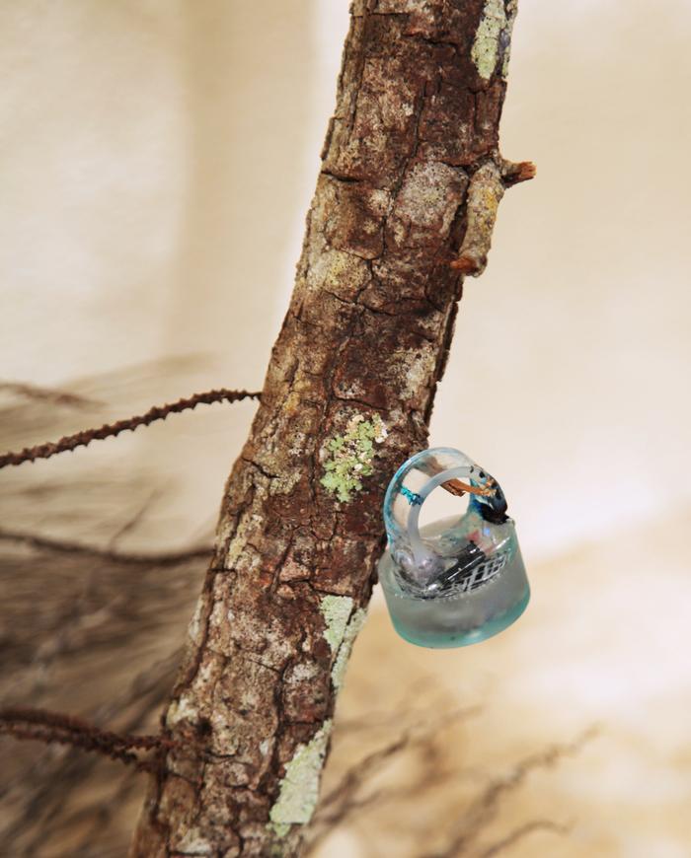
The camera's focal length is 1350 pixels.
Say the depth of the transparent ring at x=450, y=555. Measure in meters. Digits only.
0.273
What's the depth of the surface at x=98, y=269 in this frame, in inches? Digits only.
15.3
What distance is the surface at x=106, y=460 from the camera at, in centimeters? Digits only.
39.6
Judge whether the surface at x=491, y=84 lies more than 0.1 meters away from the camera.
yes
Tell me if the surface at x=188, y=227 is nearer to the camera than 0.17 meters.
no
